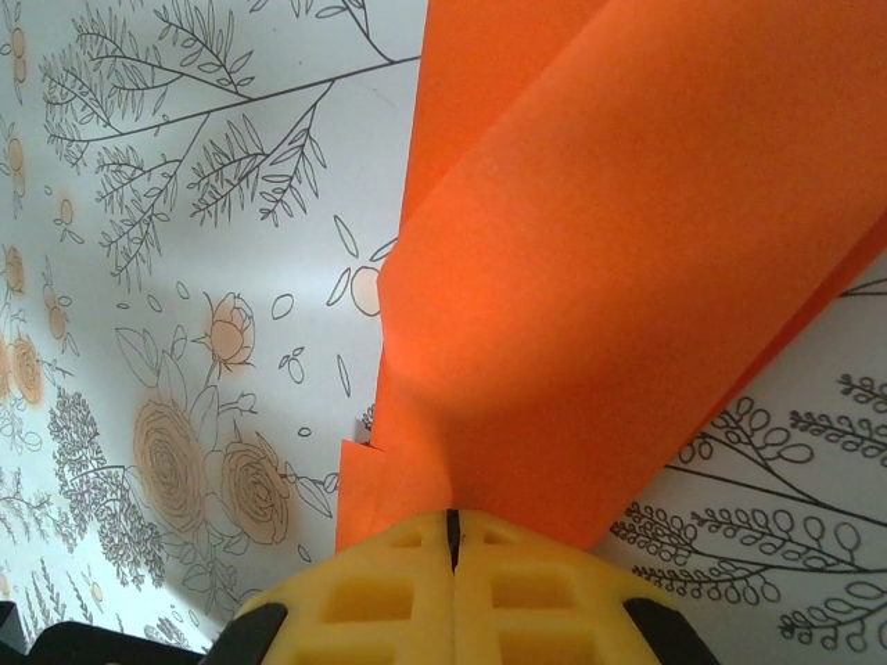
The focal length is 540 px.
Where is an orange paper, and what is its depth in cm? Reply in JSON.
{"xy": [635, 211], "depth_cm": 6.8}
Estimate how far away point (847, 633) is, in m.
0.064
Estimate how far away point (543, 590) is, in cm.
7.2
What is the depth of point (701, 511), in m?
0.072
